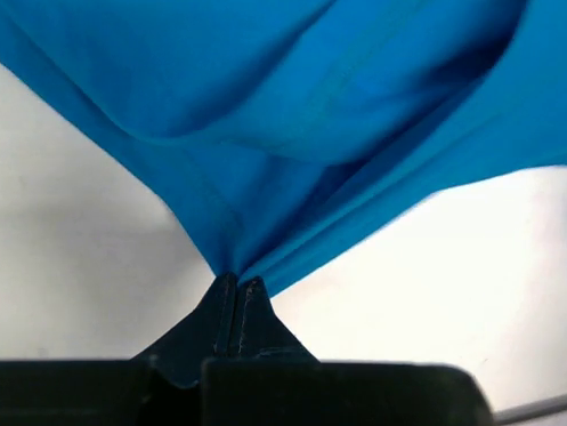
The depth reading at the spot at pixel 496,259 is 0.260 m.
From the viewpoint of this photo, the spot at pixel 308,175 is 0.176 m away.
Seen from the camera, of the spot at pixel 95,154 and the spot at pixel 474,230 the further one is the spot at pixel 474,230.
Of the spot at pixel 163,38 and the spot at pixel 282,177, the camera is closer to the spot at pixel 163,38.
